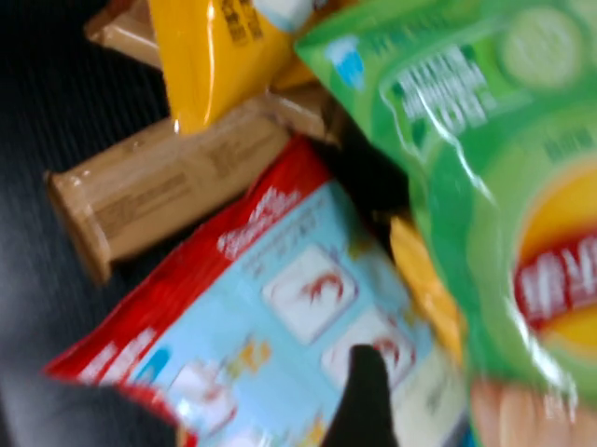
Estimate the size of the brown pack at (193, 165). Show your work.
Physical size ≈ 11.6 cm
Opposite edges: (69, 231), (273, 123)
Apparent size = √((273 - 69)² + (231 - 123)²) = 231 px
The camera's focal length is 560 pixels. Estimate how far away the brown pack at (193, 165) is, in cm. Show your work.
Depth = focal length · physical size / apparent size = 560 · 11.6 / 231 = 28.1 cm
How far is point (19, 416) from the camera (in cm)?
28.2
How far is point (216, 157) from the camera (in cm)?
28.9
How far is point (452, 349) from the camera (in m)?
0.255
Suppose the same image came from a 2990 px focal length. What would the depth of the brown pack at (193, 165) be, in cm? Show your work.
Depth = focal length · physical size / apparent size = 2990 · 11.6 / 231 = 150.1 cm
